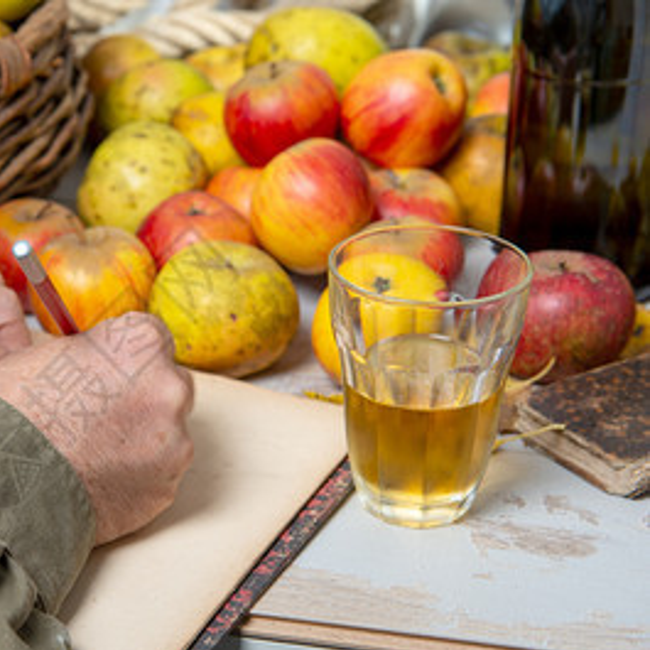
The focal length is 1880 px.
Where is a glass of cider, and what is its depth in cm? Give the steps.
Location: (425, 361)
Edge pixels: (415, 526), (432, 224)
Apparent size = sqrt((432 - 415)^2 + (526 - 224)^2) = 302 px
Physical size ≈ 11.2 cm
Distance = focal length * physical size / apparent size = 1880 * 11.2 / 302 = 69.7 cm
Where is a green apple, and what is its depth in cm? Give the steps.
Location: (138, 175)
Edge pixels: (77, 209), (190, 143)
Apparent size = sqrt((190 - 77)^2 + (209 - 143)^2) = 131 px
Physical size ≈ 6.6 cm
Distance = focal length * physical size / apparent size = 1880 * 6.6 / 131 = 94.7 cm
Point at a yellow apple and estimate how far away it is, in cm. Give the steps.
Location: (226, 307)
Edge pixels: (160, 273), (290, 339)
Apparent size = sqrt((290 - 160)^2 + (339 - 273)^2) = 146 px
Physical size ≈ 6.3 cm
Distance = focal length * physical size / apparent size = 1880 * 6.3 / 146 = 81.1 cm
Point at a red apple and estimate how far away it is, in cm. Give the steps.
Location: (567, 312)
Edge pixels: (481, 280), (629, 332)
Apparent size = sqrt((629 - 481)^2 + (332 - 280)^2) = 157 px
Physical size ≈ 6.5 cm
Distance = focal length * physical size / apparent size = 1880 * 6.5 / 157 = 77.8 cm
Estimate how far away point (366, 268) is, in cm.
75.9
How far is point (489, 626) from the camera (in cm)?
66.2
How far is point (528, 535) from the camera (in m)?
0.707
